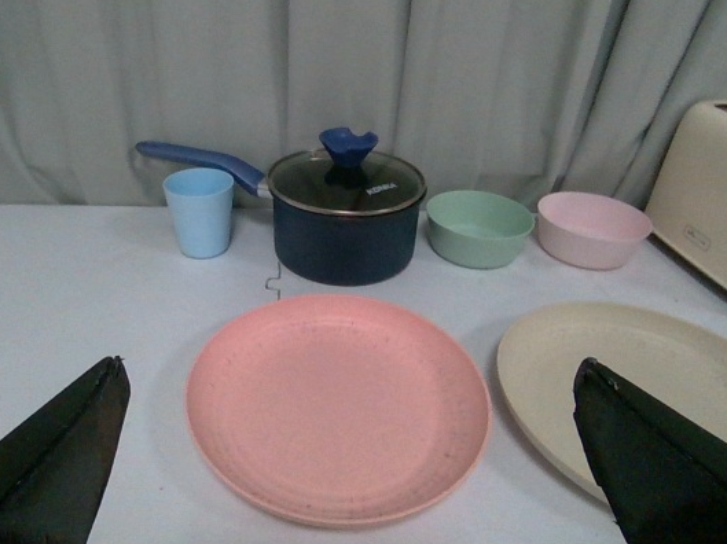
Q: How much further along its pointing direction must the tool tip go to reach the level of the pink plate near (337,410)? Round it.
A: 23cm more.
